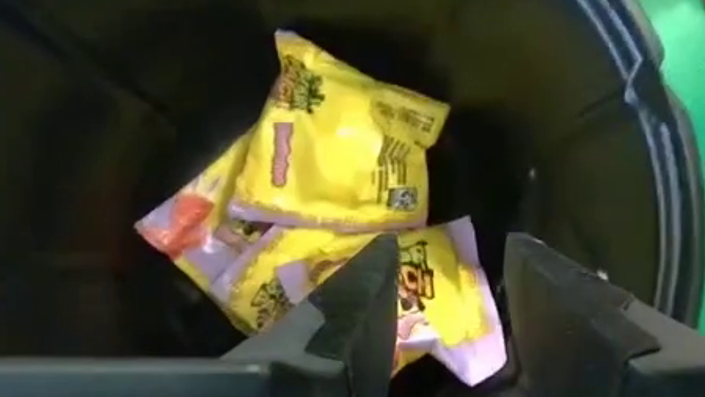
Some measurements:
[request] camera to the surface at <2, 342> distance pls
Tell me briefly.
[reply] Maybe 14 centimeters.
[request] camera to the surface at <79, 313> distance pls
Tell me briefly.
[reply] Maybe 17 centimeters.
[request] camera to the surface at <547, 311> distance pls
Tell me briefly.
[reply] Maybe 8 centimeters.
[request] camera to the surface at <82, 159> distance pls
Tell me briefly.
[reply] Maybe 17 centimeters.
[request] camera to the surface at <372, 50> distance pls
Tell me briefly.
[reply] Maybe 20 centimeters.
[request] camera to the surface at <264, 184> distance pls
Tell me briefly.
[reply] Maybe 20 centimeters.
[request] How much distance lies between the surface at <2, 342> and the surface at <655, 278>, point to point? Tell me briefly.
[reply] Roughly 15 centimeters in a straight line.
